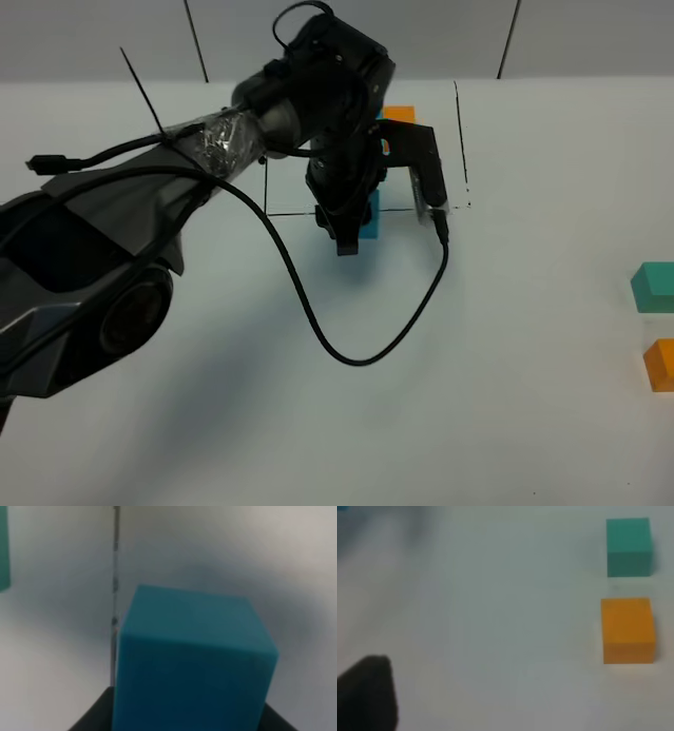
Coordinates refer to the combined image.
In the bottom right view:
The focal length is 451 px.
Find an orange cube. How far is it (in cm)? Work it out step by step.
Position in the image: (628, 630)
Opposite edges: (628, 598), (630, 663)
Size in the image = √((630 − 628)² + (663 − 598)²) = 65 px
Actual size ≈ 5.2 cm
Depth = focal length × actual size ÷ size in the image = 451 × 5.2 ÷ 65 = 36.1 cm
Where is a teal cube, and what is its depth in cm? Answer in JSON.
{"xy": [629, 548], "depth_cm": 39.2}
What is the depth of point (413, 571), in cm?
44.8
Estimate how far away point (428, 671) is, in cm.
37.9
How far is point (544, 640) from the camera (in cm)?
38.6
